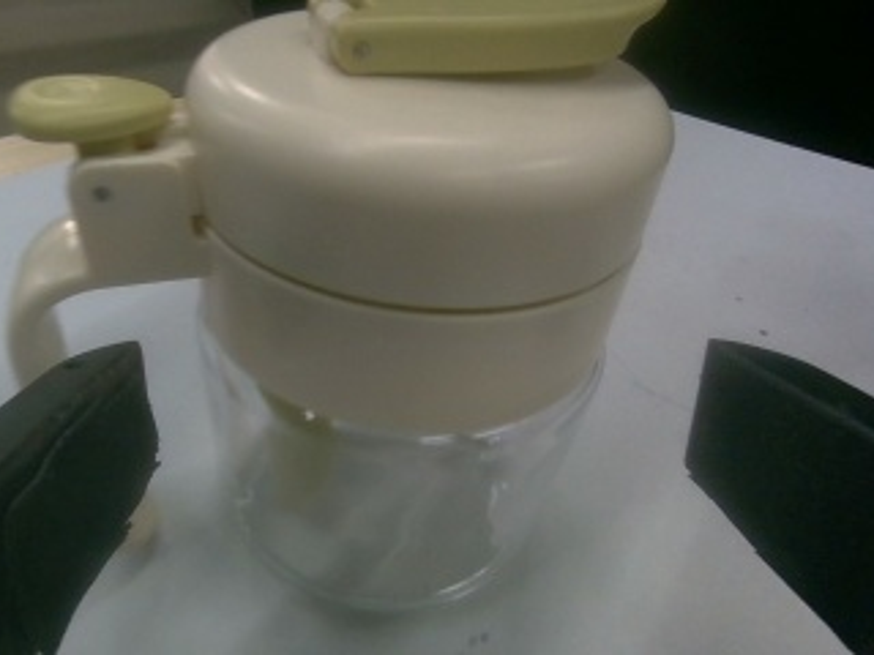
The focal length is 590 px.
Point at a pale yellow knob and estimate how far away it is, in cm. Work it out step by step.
Pixel: (102, 113)
Opposite edges: (12, 115), (167, 115)
Span in the image = 167 - 12 = 155 px
Real span ≈ 1.9 cm
Depth = focal length × real span / span in the image = 590 × 1.9 / 155 = 7.2 cm
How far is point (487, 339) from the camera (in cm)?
7.4
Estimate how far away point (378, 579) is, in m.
0.132
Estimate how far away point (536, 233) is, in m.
0.067
